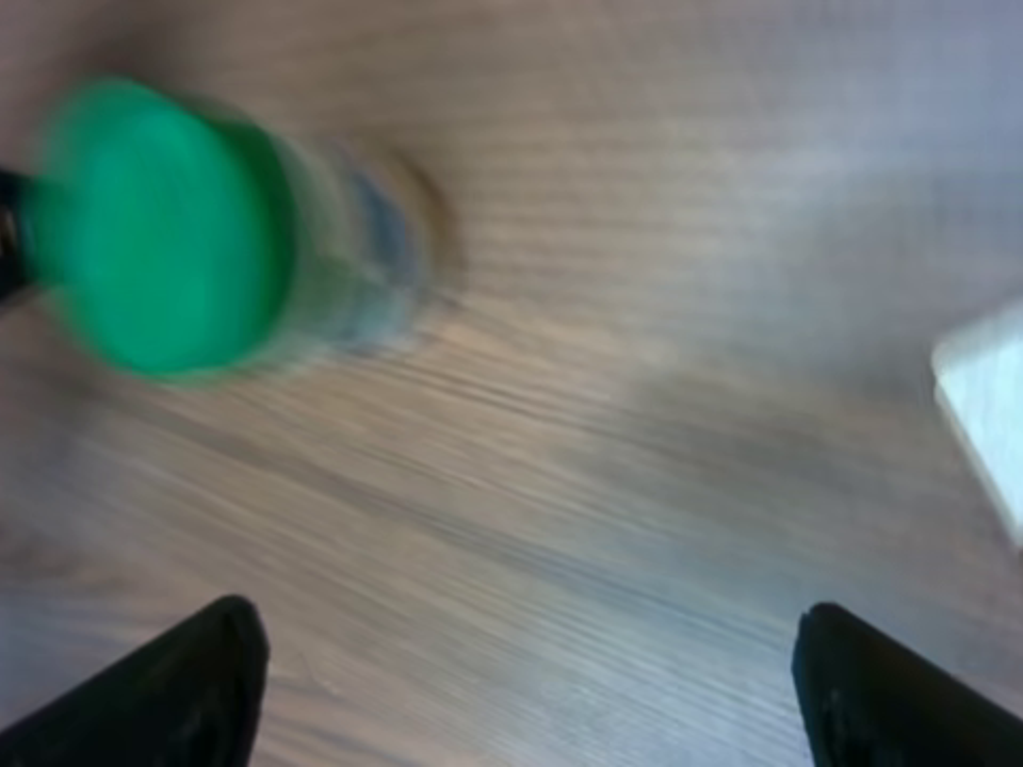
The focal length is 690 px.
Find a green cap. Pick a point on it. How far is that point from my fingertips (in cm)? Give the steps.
Where the fingertips would meet: at (533, 634), depth ≈ 9.5 cm
Green cap: at (160, 205), depth ≈ 15.2 cm
Forward = object depth − fingertip depth = 15.2 − 9.5 = 5.7 cm
Right of the fingertips ≈ -8.3 cm
Down from the fingertips ≈ -7.4 cm
Distance = √(forward² + right² + down²) = √(5.7² + (-8.3)² + (-7.4)²) = 12.5 cm
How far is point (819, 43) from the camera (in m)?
0.17
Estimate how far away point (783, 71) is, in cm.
17.6
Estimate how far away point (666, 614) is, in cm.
20.9
